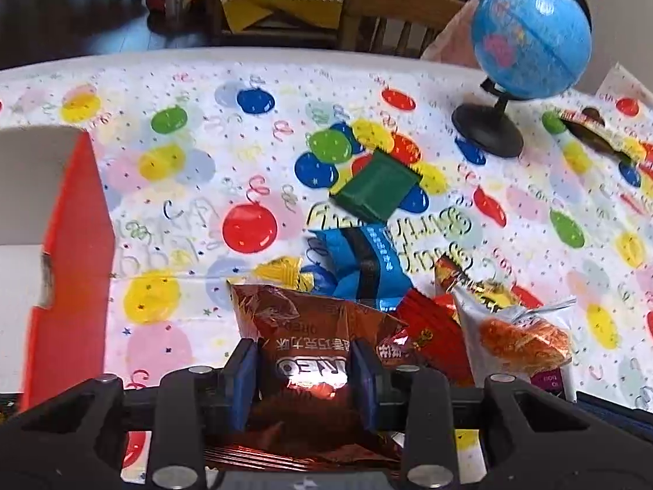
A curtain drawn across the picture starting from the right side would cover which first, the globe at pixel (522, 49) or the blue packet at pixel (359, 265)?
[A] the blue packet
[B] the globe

[B] the globe

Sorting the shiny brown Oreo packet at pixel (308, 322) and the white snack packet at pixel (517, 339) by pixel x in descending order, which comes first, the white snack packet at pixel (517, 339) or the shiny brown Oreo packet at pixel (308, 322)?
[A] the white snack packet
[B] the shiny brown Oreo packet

[A] the white snack packet

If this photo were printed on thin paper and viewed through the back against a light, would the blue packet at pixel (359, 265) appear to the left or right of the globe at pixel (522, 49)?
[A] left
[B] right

[B] right

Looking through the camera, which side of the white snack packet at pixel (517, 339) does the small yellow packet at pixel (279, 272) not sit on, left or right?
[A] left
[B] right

[B] right

